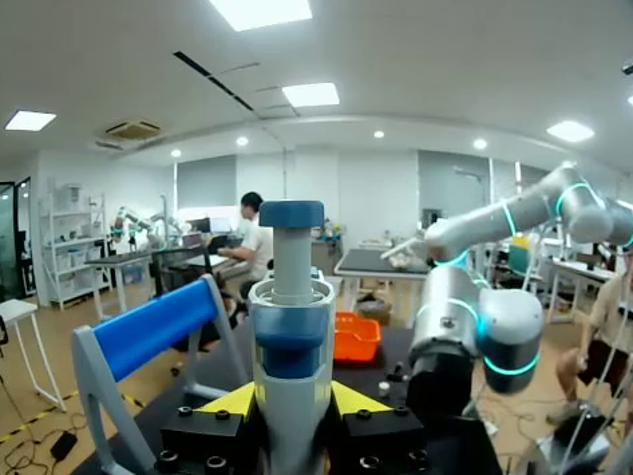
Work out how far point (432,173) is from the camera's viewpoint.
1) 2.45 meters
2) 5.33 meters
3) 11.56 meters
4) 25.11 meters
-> 2
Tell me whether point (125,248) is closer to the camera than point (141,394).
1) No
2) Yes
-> 1
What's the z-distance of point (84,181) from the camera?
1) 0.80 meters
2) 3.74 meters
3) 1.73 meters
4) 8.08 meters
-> 2
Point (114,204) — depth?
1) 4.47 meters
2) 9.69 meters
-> 1
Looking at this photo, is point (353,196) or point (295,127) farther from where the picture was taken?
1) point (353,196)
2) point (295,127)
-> 1
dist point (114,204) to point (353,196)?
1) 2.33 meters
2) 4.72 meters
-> 2
